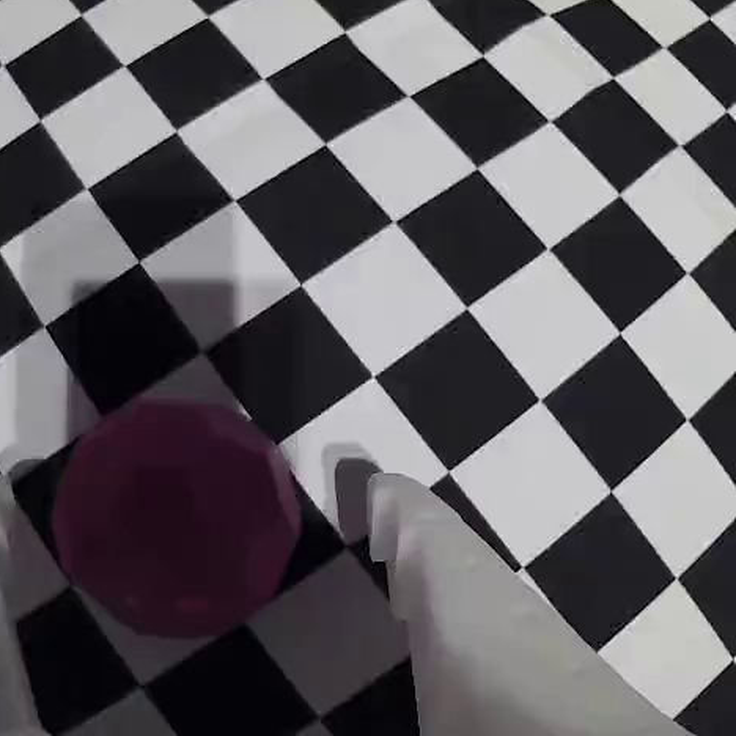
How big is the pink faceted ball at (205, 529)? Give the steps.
Real size ≈ 3.1 cm
Opposite edges: (66, 472), (286, 562)
Size in the image = √((286 - 66)² + (562 - 472)²) = 238 px
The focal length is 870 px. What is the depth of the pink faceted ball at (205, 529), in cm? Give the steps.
Depth = focal length · real size / size in the image = 870 · 3.1 / 238 = 11.3 cm
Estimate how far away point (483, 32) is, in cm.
16.7
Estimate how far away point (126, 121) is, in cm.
16.1
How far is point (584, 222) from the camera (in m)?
0.151
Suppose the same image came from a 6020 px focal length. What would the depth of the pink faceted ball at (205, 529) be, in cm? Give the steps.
Depth = focal length · real size / size in the image = 6020 · 3.1 / 238 = 78.4 cm
